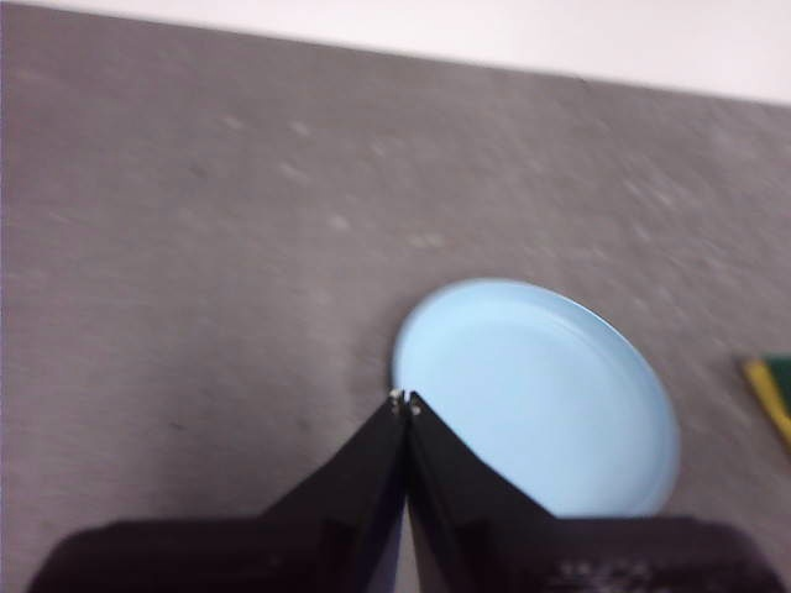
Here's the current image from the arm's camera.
fingertips—the cloth at pixel (773,389) distance (millimetres)? -> 432 millimeters.
